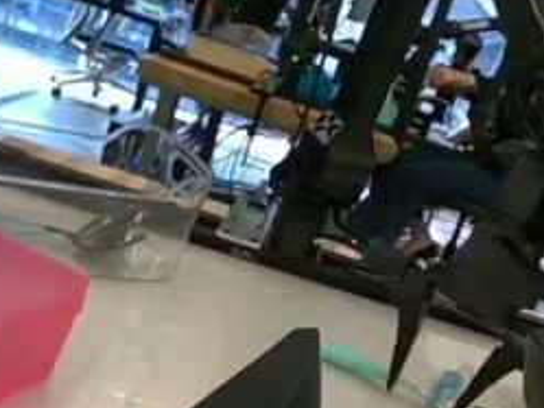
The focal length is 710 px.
farther target (the spot at pixel (92, 297), the spot at pixel (396, 49)):
the spot at pixel (396, 49)
farther of the spot at pixel (40, 92) and the spot at pixel (411, 160):
the spot at pixel (40, 92)
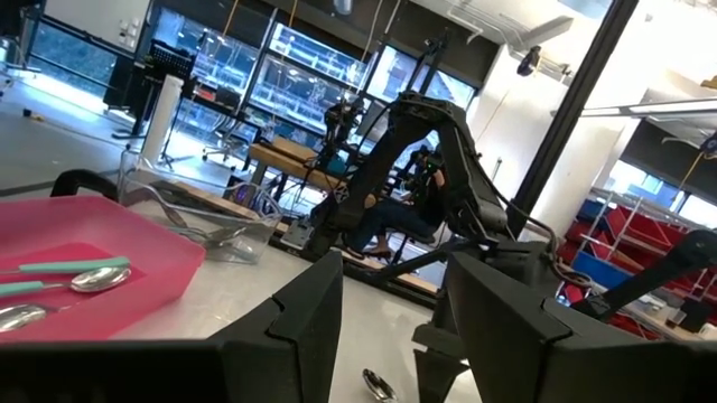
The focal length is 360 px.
farther target (the spot at pixel (81, 104), the spot at pixel (626, 371)):
the spot at pixel (81, 104)
farther of the spot at pixel (374, 347) and the spot at pixel (491, 34):
the spot at pixel (491, 34)
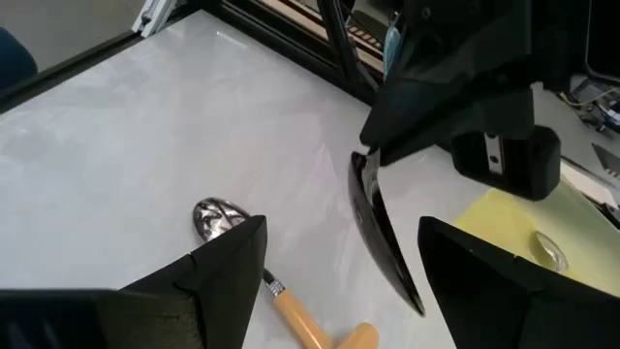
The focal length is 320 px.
farther target (the spot at pixel (60, 31), the spot at pixel (253, 320)):
the spot at pixel (60, 31)
farther of the spot at pixel (573, 79) and the spot at pixel (410, 211):
the spot at pixel (410, 211)
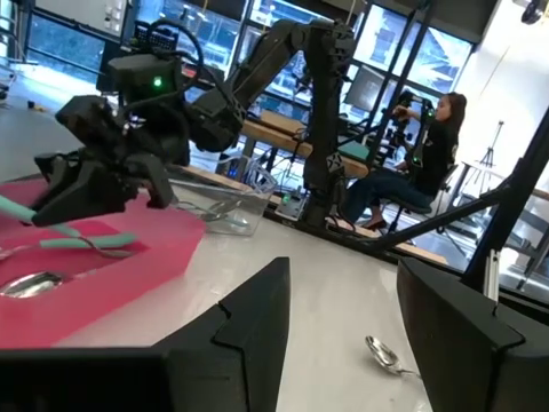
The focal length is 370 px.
farther target (the spot at pixel (41, 386), the spot at pixel (341, 92)):
the spot at pixel (341, 92)
farther of the spot at pixel (14, 230) and the spot at pixel (205, 266):
the spot at pixel (205, 266)
